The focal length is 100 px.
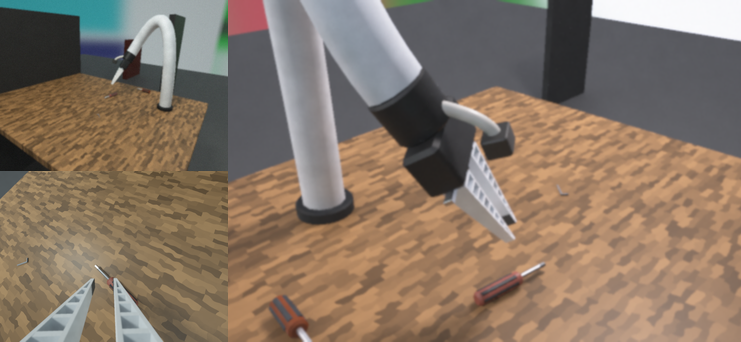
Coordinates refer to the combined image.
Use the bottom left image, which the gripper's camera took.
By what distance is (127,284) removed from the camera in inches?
8.11

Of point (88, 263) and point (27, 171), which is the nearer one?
point (88, 263)

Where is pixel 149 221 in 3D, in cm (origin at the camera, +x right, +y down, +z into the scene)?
(8.6, -8.5, 24.2)

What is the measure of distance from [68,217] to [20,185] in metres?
0.328

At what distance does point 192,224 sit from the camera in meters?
0.219

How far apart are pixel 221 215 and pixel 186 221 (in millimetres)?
69

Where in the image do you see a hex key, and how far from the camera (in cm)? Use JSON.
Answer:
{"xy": [24, 262], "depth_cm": 27.5}

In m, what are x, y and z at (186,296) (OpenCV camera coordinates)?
(0.131, 0.071, 0.179)

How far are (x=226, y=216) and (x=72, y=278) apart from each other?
1.184 ft

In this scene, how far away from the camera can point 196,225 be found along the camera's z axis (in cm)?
21.6

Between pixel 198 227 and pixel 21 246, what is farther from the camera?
pixel 21 246

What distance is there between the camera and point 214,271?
0.601 feet

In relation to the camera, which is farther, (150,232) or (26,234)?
(26,234)

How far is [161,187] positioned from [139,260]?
211 millimetres

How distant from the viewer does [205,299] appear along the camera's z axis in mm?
172

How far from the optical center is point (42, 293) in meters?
0.238

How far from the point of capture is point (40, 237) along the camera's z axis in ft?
0.980

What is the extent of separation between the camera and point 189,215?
227 millimetres
